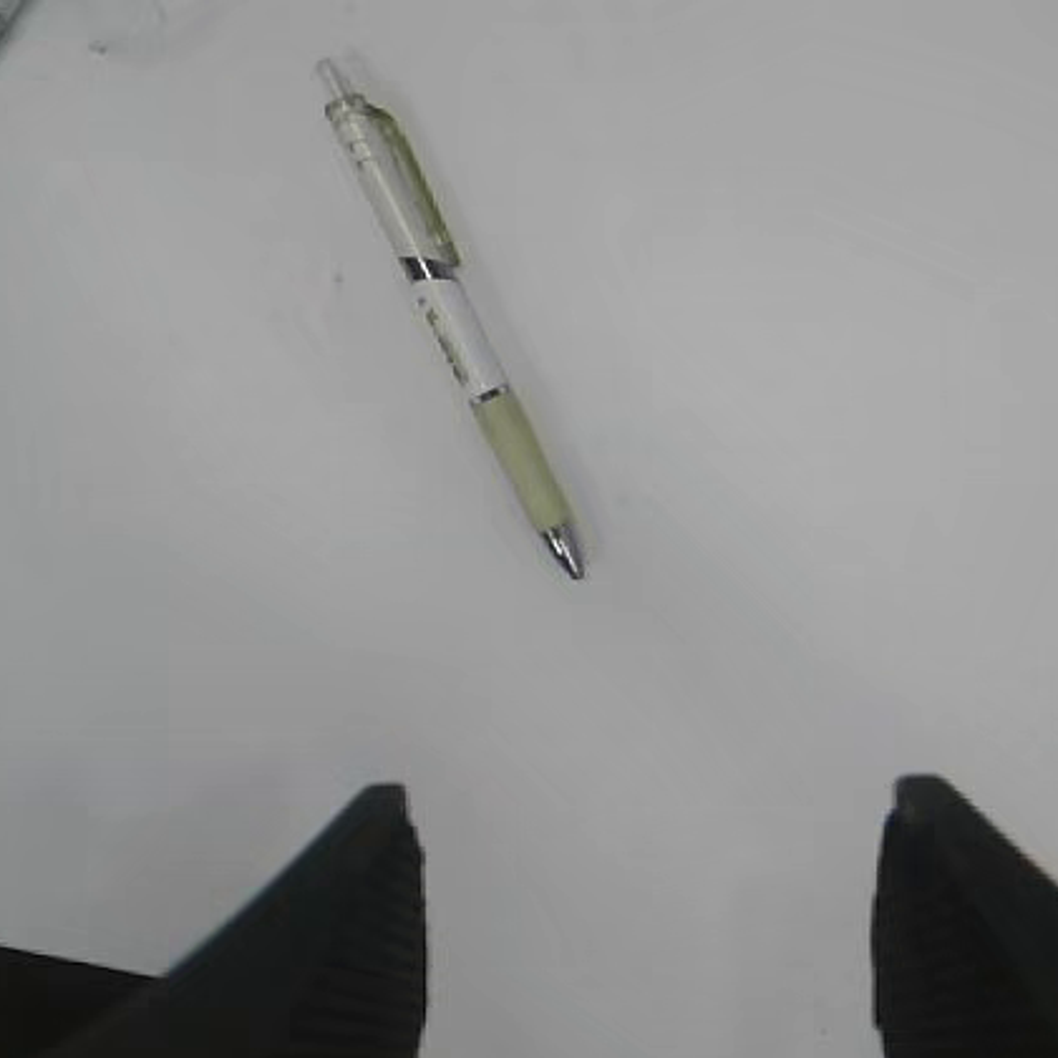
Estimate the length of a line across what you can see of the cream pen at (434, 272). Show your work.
True size ≈ 14.5 cm
Endpoints: (344, 76), (575, 577)
Apparent size = sqrt((575 - 344)^2 + (577 - 76)^2) = 552 px
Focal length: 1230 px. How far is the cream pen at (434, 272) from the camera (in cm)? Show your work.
Depth = focal length * true size / apparent size = 1230 * 14.5 / 552 = 32.3 cm
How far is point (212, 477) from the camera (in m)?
0.330
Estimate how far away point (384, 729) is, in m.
0.337
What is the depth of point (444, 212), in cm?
33.4
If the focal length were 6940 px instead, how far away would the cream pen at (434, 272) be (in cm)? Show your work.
Depth = focal length * true size / apparent size = 6940 * 14.5 / 552 = 182.3 cm
